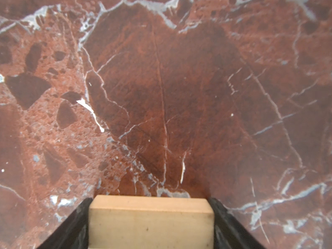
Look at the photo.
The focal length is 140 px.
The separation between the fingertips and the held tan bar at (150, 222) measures 1.2 cm.
